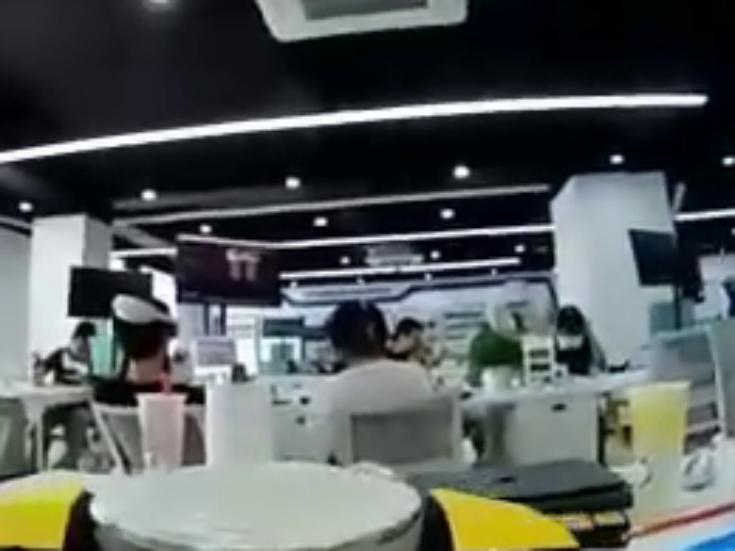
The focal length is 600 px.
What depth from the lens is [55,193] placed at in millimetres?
5048

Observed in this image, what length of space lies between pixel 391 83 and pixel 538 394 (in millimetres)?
2244

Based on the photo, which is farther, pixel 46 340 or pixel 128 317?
pixel 46 340

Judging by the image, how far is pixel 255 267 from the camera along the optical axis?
3.102m

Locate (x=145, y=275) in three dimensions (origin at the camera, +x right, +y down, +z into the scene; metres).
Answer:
(-1.495, 0.010, 3.852)

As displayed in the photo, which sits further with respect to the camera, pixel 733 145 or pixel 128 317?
pixel 733 145

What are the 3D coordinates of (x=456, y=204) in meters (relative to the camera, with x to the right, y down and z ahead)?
(0.789, -0.606, 5.180)

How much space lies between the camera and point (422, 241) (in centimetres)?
520.9

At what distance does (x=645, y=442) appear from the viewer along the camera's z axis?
2.242 feet

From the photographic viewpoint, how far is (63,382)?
372.7 centimetres

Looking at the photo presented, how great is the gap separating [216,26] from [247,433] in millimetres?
2904

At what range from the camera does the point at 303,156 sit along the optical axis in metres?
4.970

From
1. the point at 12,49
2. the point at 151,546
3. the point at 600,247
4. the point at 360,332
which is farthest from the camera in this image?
the point at 600,247

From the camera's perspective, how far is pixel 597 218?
4.749 metres

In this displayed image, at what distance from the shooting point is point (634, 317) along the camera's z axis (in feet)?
14.603

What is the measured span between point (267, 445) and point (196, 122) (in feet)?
11.721

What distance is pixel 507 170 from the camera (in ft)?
17.001

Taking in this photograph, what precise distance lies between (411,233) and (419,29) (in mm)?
2212

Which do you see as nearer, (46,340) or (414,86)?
(414,86)

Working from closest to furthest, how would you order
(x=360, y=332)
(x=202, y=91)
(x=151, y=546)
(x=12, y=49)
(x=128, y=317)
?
(x=151, y=546)
(x=128, y=317)
(x=360, y=332)
(x=12, y=49)
(x=202, y=91)

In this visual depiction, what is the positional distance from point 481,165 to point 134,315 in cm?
401.1

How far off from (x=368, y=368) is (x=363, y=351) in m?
0.137

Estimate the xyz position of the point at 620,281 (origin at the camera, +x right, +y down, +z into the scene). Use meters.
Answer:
(2.076, 0.075, 4.568)
